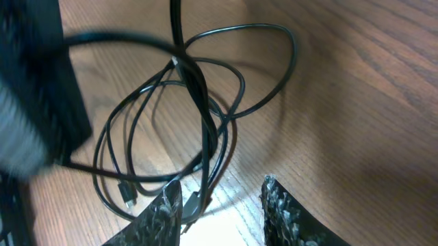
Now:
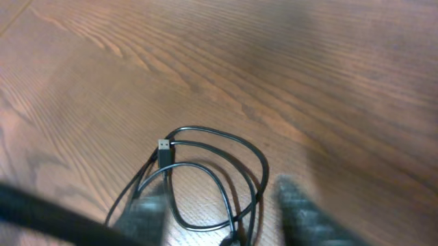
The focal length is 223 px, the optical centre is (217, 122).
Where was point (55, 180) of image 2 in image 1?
[93, 90]
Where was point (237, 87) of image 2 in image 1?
[306, 11]
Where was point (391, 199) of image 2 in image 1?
out of view
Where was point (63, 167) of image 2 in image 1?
[101, 79]
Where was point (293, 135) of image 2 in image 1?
[370, 76]
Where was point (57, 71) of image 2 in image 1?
out of view
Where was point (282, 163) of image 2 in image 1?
[348, 106]
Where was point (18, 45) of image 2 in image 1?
out of view
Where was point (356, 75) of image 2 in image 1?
out of view
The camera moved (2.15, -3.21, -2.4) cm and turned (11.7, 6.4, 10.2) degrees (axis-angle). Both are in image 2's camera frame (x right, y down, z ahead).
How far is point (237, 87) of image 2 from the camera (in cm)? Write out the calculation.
Match in image 1: (306, 11)
Lens distortion: small
Corrected for the turn = (306, 11) rotated by (-11.7, -6.4, -10.2) degrees = (258, 55)
Disparity in y = 55 - 87 = -32 px
Pixels from centre = 55 - 122 = -67 px
Depth = (focal length * move down - pixels from centre * move ahead) / disparity = (223 * (-3.21) - (-67) * (-2.4)) / (-32) = (-715.83 - 160.8) / (-32) = -876.63 / (-32) = 27.4 cm
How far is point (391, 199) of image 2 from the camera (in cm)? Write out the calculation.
Match in image 1: out of view, so can't triangulate
Estimated depth ~ 17.3 cm
